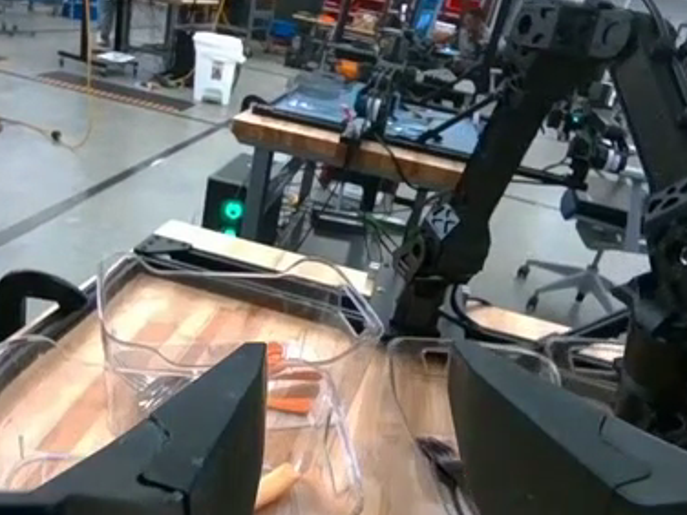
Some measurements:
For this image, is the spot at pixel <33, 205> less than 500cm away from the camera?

Yes

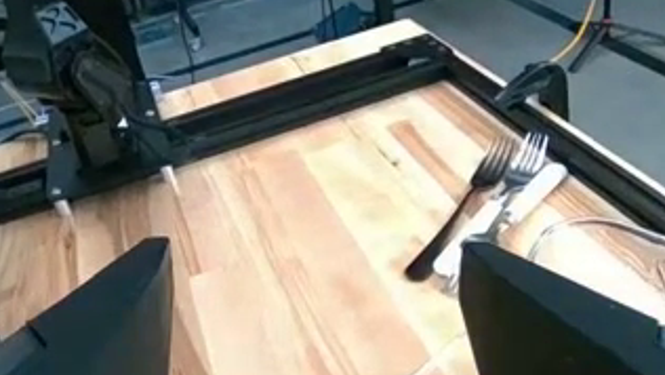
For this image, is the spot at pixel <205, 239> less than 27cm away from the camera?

No

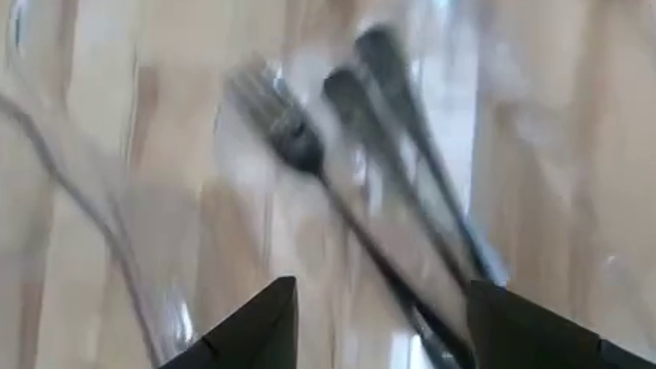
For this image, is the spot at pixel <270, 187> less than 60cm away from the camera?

Yes

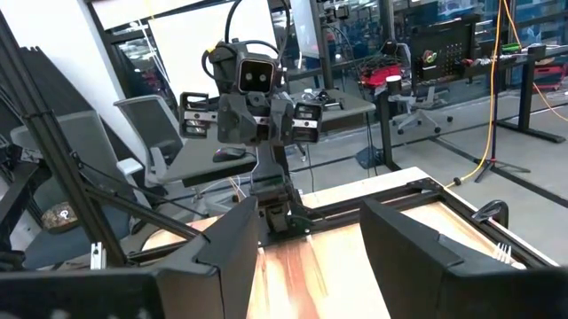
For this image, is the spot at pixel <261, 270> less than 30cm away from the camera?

No

